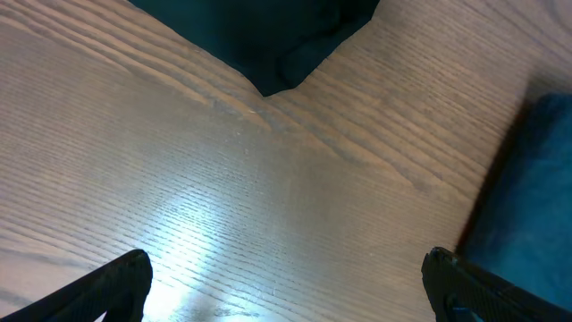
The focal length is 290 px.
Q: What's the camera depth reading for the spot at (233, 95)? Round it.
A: 0.27 metres
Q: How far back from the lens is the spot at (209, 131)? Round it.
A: 0.27 metres
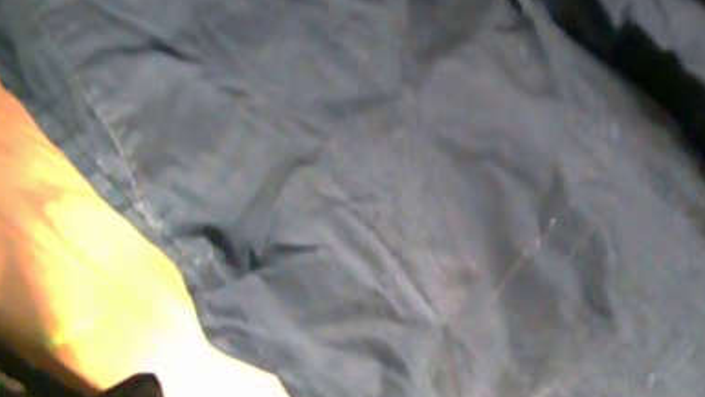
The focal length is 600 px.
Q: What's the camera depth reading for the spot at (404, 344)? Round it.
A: 0.32 metres
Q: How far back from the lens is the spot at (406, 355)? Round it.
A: 0.32 metres
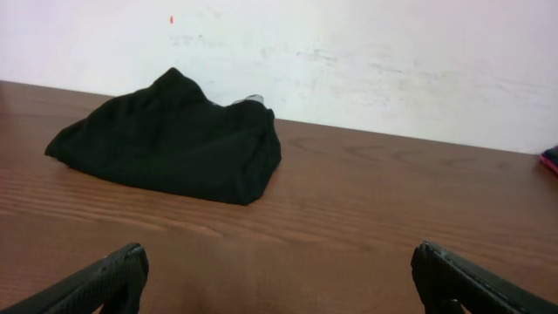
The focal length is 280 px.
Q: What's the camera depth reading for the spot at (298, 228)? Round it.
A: 0.35 metres
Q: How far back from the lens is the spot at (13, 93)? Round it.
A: 0.53 metres
